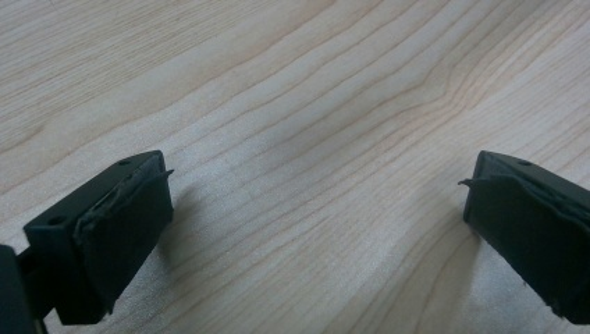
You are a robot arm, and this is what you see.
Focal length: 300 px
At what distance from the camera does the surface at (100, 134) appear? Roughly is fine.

11 cm

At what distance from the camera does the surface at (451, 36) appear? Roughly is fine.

12 cm

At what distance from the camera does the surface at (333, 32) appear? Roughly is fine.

12 cm

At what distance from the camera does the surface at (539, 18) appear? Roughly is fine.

13 cm

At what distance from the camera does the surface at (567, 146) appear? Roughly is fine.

11 cm

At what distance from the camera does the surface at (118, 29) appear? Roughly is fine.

12 cm

